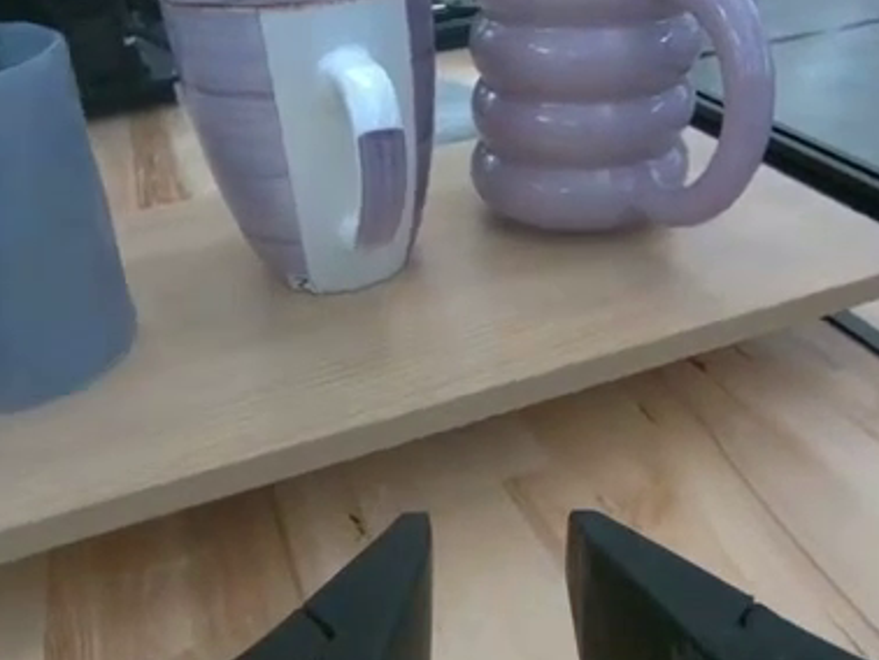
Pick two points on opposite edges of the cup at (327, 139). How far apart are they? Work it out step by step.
Real size ≈ 7.6 cm
Edges: (201, 139), (431, 139)
Apparent size = 431 - 201 = 230 px
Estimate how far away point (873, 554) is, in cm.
23.0
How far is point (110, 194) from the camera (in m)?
0.491
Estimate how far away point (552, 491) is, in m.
0.261
